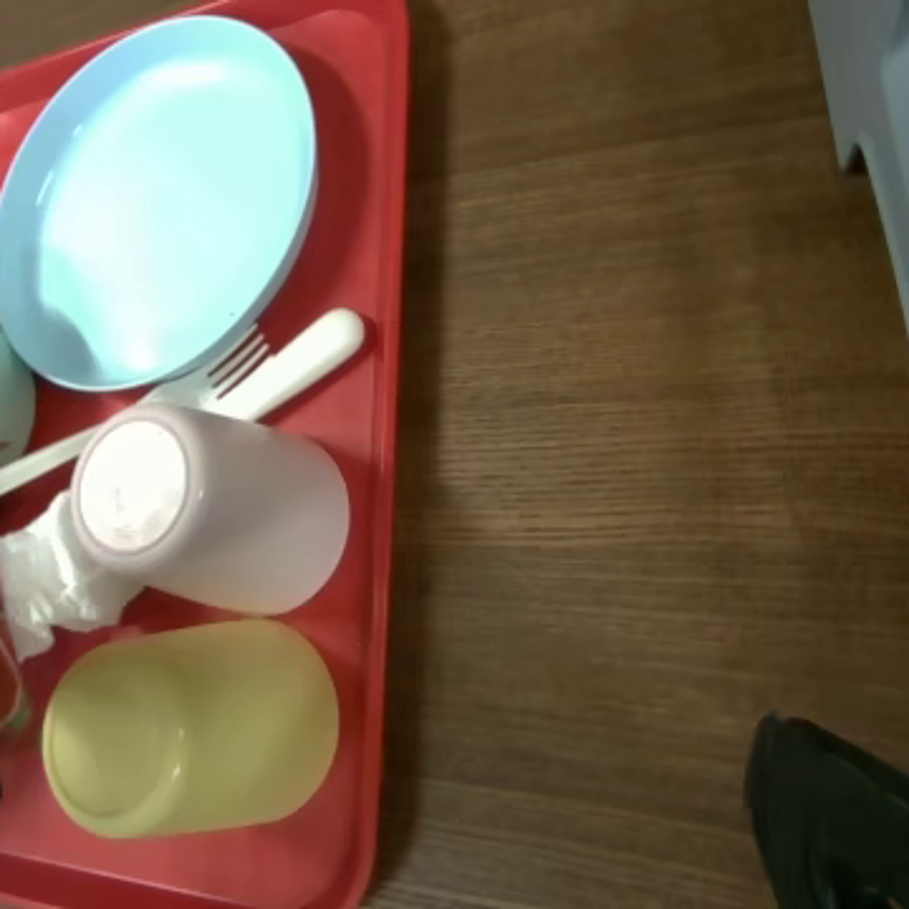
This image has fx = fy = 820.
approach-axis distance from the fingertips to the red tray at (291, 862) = 138mm
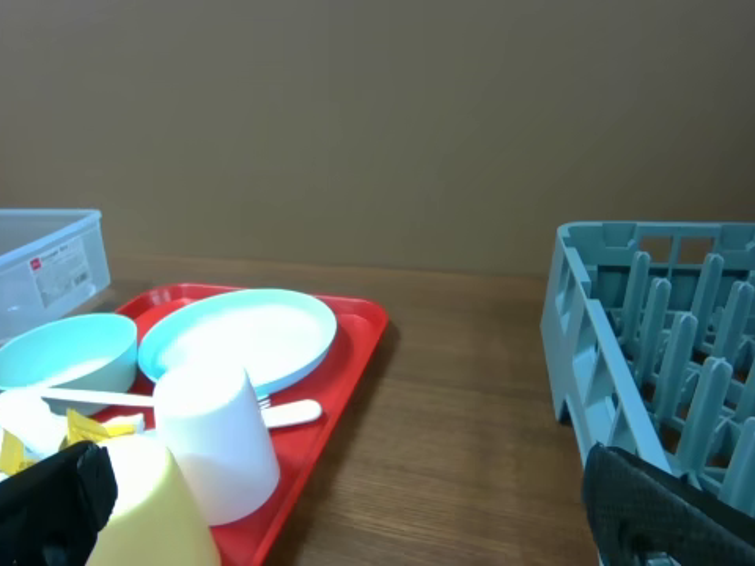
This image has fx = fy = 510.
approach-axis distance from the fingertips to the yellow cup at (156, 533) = 92mm
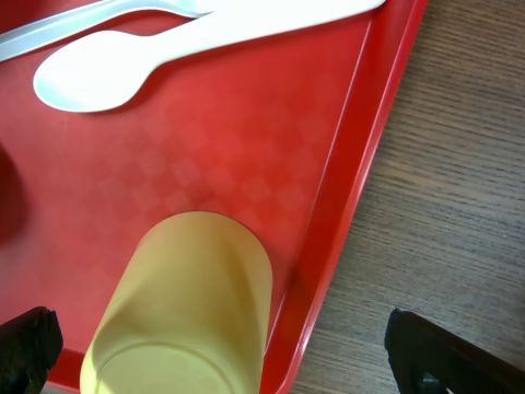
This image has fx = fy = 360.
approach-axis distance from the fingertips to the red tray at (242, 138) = 94mm
